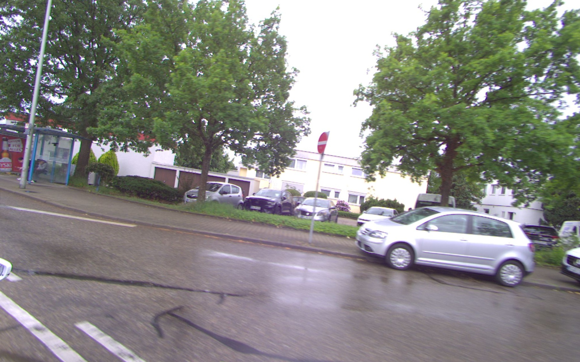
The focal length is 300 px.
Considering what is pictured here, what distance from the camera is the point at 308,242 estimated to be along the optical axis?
819 centimetres

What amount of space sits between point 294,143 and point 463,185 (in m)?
28.0

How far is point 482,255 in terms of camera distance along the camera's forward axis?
6930 mm

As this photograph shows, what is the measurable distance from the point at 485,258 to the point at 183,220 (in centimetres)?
806

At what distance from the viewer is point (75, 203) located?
365 inches

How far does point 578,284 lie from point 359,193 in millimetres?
24422

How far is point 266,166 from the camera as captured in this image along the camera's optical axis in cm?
1135

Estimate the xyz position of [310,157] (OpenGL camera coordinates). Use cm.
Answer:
(202, 329, -3241)

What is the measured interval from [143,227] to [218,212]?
3564 mm

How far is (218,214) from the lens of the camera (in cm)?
1087

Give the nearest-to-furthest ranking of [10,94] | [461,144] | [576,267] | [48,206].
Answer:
[576,267] → [48,206] → [461,144] → [10,94]

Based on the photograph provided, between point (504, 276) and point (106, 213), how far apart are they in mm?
10288

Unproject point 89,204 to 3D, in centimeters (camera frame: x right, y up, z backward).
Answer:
(-647, -48, -956)

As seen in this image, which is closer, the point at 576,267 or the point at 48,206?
the point at 576,267

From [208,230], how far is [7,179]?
40.9ft

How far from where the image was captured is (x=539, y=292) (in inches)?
267

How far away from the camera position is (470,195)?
3382 centimetres

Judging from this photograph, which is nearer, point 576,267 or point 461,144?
point 576,267

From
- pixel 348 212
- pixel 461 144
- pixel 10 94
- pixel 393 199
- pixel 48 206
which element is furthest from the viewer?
pixel 393 199

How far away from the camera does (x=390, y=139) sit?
10.4 m

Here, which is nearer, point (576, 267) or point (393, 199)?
point (576, 267)

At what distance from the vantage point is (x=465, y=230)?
703 centimetres

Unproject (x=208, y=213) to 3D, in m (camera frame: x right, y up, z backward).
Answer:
(-3.02, -0.85, -10.90)
